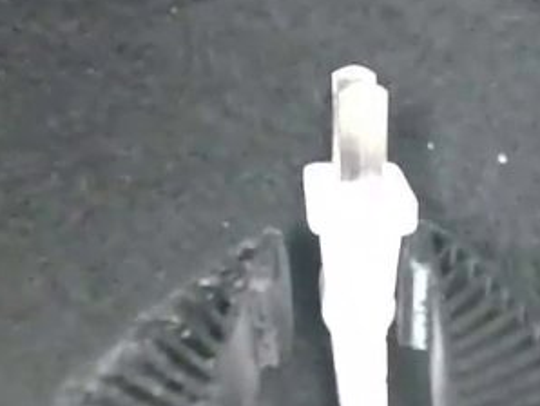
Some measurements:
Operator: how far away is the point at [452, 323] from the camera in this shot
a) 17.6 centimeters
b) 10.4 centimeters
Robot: b) 10.4 centimeters
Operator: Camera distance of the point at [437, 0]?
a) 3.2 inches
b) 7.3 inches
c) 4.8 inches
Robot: c) 4.8 inches
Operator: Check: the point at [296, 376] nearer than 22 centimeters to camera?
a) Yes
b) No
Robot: a) Yes
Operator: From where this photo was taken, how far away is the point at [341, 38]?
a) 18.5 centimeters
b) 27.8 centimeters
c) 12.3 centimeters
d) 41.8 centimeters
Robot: c) 12.3 centimeters
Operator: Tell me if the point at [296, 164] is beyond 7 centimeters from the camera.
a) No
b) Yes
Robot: b) Yes
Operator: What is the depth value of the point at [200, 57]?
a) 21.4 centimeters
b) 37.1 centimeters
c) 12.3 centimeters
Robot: c) 12.3 centimeters
